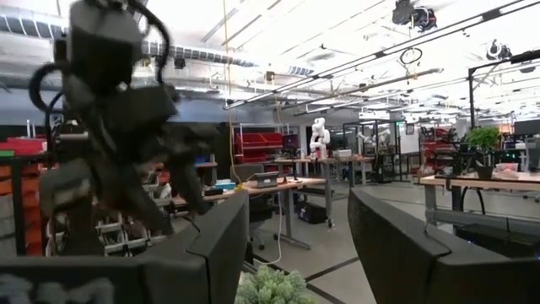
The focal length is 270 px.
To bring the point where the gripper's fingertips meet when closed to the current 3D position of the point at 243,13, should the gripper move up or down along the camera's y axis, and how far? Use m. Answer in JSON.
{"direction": "up", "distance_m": 1.979}

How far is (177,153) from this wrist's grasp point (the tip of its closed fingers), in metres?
0.224

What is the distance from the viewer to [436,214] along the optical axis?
234.7cm

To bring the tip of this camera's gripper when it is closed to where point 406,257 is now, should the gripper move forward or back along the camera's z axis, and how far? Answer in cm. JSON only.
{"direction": "back", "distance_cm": 4.2}

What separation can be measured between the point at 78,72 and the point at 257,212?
3.136 m

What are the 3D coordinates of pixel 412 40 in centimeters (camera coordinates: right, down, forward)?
(215.7, -172.1, 413.6)

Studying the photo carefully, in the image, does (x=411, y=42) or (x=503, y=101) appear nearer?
(x=411, y=42)

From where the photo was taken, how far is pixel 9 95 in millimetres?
3980

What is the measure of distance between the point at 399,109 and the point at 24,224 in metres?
5.868

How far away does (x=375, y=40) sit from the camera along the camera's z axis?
176.49 inches

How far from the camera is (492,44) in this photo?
4243 mm

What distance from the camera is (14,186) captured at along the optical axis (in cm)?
207.1

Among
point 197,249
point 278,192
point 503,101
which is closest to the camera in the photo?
point 197,249

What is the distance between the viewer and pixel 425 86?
17.344 feet

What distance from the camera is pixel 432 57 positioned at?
464.9cm

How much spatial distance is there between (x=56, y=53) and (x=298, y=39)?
455.4cm

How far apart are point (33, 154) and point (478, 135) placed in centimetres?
372.6

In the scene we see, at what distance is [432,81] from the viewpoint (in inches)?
205.25

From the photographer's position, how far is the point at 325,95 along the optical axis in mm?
5574

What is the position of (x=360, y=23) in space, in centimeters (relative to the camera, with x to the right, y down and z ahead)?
(134.4, -195.2, 406.1)

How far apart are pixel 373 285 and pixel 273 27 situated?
449.5 cm

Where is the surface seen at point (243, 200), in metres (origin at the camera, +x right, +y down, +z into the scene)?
(-0.009, 0.016, 0.094)

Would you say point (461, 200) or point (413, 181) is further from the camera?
point (413, 181)

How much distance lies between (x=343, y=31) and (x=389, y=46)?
0.833 metres

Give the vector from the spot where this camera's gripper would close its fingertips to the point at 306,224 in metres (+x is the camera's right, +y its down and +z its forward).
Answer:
(0.534, 1.049, 4.038)

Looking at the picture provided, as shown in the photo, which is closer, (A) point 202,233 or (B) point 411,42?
(A) point 202,233

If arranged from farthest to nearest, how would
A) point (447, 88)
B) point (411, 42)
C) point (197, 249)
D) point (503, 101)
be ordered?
1. point (447, 88)
2. point (503, 101)
3. point (411, 42)
4. point (197, 249)
